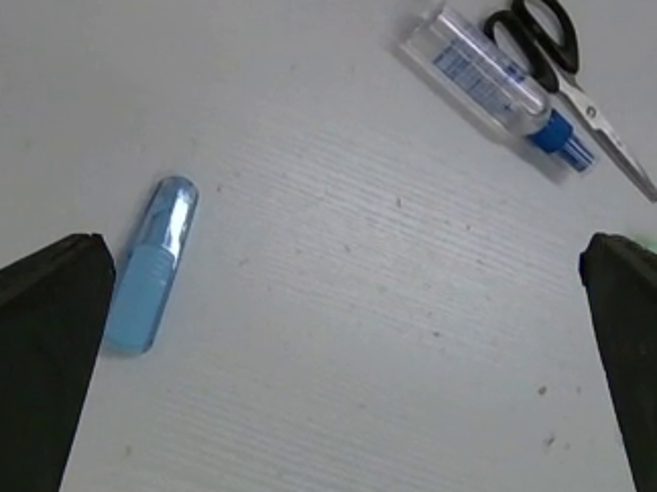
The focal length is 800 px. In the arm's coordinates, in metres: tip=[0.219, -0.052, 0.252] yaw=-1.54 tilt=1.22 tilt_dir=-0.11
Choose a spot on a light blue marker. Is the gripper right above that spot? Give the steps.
Light blue marker: at (139, 299)
Where the gripper would land: (173, 347)
Gap right in the picture ≈ -0.017 m
Gap up in the picture ≈ 0.020 m
Picture right, in the arm's axes = (cos(yaw), sin(yaw)) = (cos(-1.54), sin(-1.54)) = (0.031, -1.000)
Picture up, in the arm's axes = (-sin(yaw), cos(yaw)) = (1.000, 0.031)
Move = gap right * picture right + gap up * picture up = -0.017 * (0.031, -1.000) + 0.020 * (1.000, 0.031) = (0.019, 0.018) m
Target = tip + move = (0.219, -0.052) + (0.019, 0.018) = (0.238, -0.034) m
Distance to move = sqrt(0.019^2 + 0.018^2) = 0.026 m
Lined up (within 0.02 m)? 0.026 >= 0.02, so no
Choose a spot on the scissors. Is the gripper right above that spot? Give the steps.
Scissors: at (550, 55)
Where the gripper would land: (173, 347)
Gap right in the picture ≈ 0.216 m
Gap up in the picture ≈ 0.180 m
Picture right, in the arm's axes = (cos(yaw), sin(yaw)) = (cos(-1.54), sin(-1.54)) = (0.031, -1.000)
Picture up, in the arm's axes = (-sin(yaw), cos(yaw)) = (1.000, 0.031)
Move = gap right * picture right + gap up * picture up = 0.216 * (0.031, -1.000) + 0.180 * (1.000, 0.031) = (0.187, -0.210) m
Target = tip + move = (0.219, -0.052) + (0.187, -0.210) = (0.406, -0.262) m
Distance to move = sqrt(0.187^2 + (-0.210)^2) = 0.281 m
Lined up (within 0.02 m)? 0.281 >= 0.02, so no
